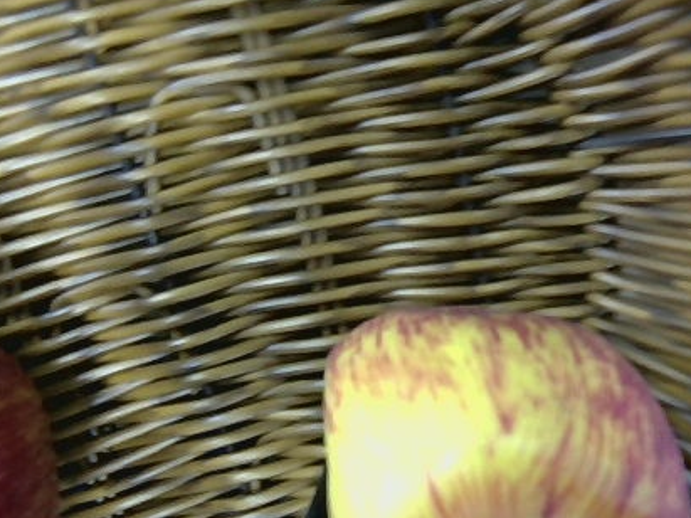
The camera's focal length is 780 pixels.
Q1. Depth of the surface at (363, 217) from the viewer?
Options: 83mm | 163mm | 116mm | 228mm
A1. 163mm

Q2. Which one is more distant from the lens: the surface at (145, 480) or the surface at (518, 318)?
Options: the surface at (518, 318) | the surface at (145, 480)
A2. the surface at (145, 480)

Q3. So is the surface at (575, 170) further from the camera than 60mm, would you say?
Options: No | Yes
A3. Yes

Q4. If I drew a straight line from the surface at (363, 217) to the surface at (411, 508), how long would it be?
Options: 154mm | 103mm | 69mm
A4. 69mm

Q5. What's the z-distance of the surface at (545, 261) from the camera?
Options: 166mm | 20mm | 81mm | 40mm
A5. 166mm

Q6. Range to the surface at (548, 137)?
Options: 92mm | 158mm
A6. 158mm

Q7. What depth does the camera see the surface at (411, 508) at?
Options: 63mm | 110mm | 190mm
A7. 110mm

Q8. The surface at (548, 137) to the surface at (518, 318), how far?
Options: 46mm | 5mm | 21mm | 10mm
A8. 46mm

